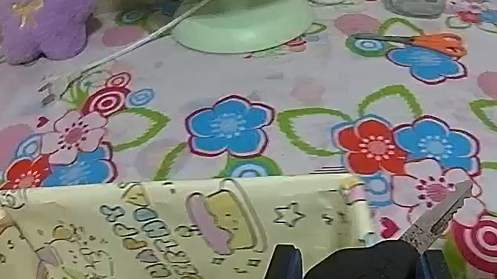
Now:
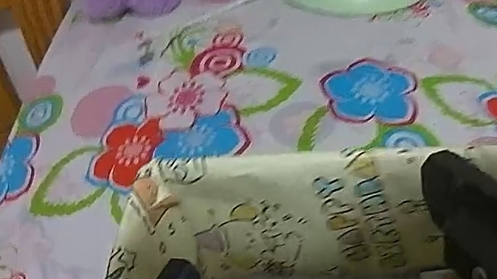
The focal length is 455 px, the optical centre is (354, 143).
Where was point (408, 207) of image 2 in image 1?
[184, 232]
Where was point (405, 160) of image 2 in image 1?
[169, 191]
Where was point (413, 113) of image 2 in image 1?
[263, 146]
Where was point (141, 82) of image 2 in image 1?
[41, 121]
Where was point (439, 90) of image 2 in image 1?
[293, 122]
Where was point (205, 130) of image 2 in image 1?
[83, 165]
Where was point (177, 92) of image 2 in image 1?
[67, 130]
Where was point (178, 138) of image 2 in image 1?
[62, 171]
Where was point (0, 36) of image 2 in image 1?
out of view
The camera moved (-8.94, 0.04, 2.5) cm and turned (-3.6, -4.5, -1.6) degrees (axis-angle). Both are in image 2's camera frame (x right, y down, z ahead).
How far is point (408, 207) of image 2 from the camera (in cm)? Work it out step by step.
Match in image 1: (184, 232)
Lens distortion: too large to triangulate
Estimated depth ~ 19.0 cm
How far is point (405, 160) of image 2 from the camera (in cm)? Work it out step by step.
Match in image 1: (169, 191)
Lens distortion: too large to triangulate
Estimated depth ~ 17.7 cm
